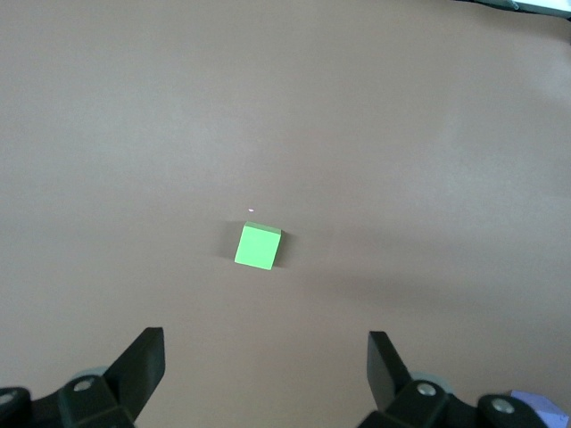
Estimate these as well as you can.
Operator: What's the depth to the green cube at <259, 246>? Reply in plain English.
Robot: It's roughly 0.56 metres from the lens.
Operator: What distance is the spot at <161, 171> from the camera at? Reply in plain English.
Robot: Around 0.59 metres.
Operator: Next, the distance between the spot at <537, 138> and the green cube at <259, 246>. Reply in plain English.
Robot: Close to 0.52 metres.
